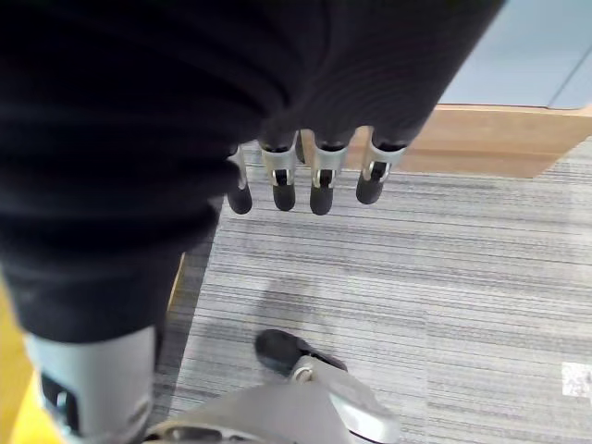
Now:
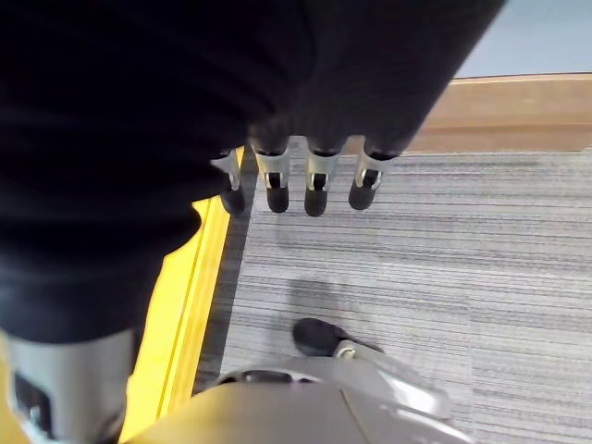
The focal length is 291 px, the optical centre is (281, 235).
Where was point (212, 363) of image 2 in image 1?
[167, 376]
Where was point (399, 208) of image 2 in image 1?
[365, 223]
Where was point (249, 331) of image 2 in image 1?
[209, 343]
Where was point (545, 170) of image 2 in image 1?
[500, 194]
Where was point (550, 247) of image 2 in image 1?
[502, 267]
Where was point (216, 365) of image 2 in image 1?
[172, 378]
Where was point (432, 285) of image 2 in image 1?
[393, 299]
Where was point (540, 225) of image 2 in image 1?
[493, 245]
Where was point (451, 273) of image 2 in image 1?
[411, 288]
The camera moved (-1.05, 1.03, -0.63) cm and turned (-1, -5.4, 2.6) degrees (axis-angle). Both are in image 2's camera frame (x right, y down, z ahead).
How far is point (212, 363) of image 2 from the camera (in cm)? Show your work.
Match in image 1: (167, 376)
Lens distortion: small
Without the rotation = (167, 376) rotated by (1, 5.4, -2.6) degrees = (204, 370)
Parallax in x = 204 - 212 = -8 px, too small to triangulate
Depth by eye ~ 62.0 cm
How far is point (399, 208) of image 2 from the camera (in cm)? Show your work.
Match in image 1: (365, 223)
Lens distortion: small
Without the rotation = (365, 223) rotated by (1, 5.4, -2.6) degrees = (395, 213)
Parallax in y = 213 - 208 = 5 px, too small to triangulate
Depth by eye ~ 66.6 cm
